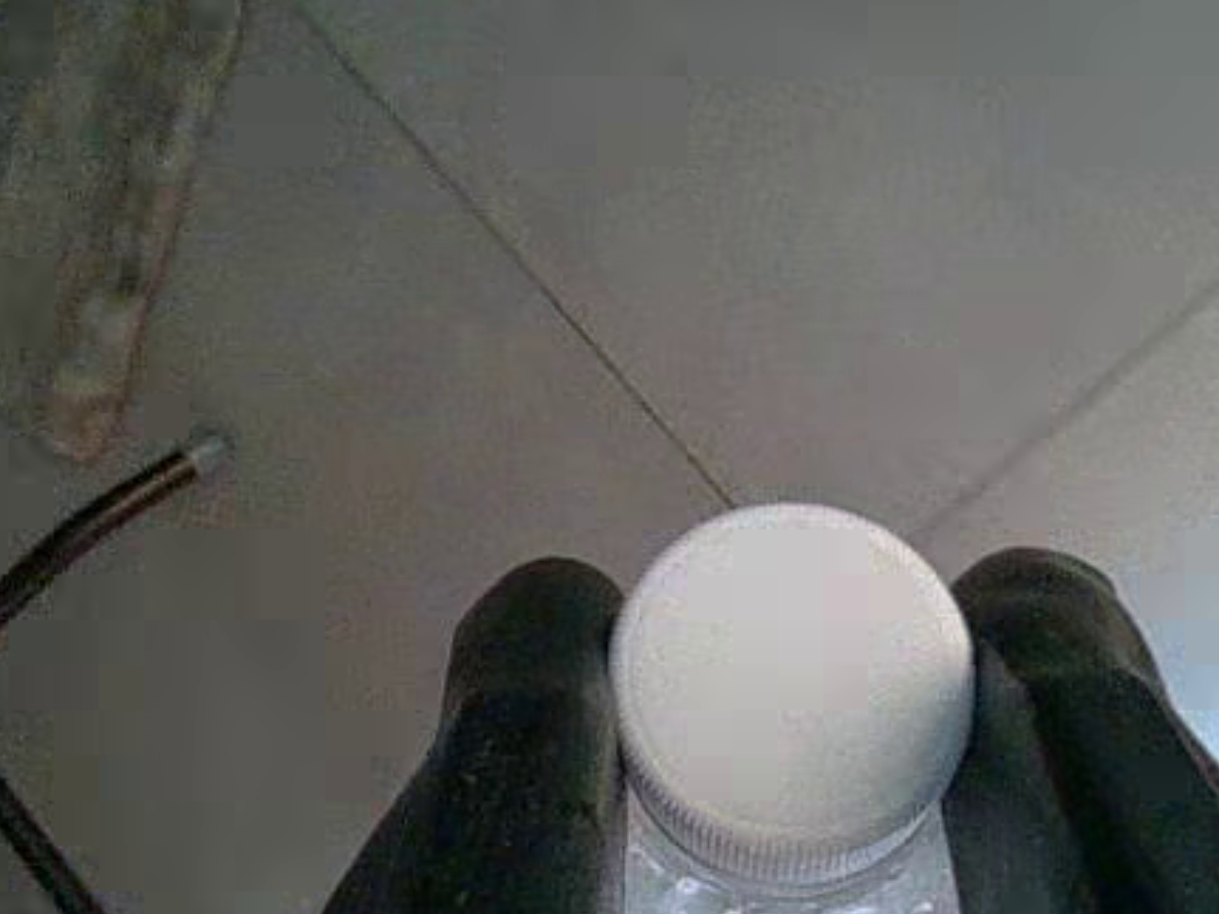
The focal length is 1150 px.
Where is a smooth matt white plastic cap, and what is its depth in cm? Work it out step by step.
Location: (790, 646)
Endpoints: (775, 508), (816, 882)
Apparent size = sqrt((816 - 775)**2 + (882 - 508)**2) = 376 px
Physical size ~ 2.9 cm
Distance = focal length * physical size / apparent size = 1150 * 2.9 / 376 = 8.9 cm
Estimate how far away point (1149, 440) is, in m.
0.586
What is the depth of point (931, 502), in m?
0.625
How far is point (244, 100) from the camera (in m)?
0.711
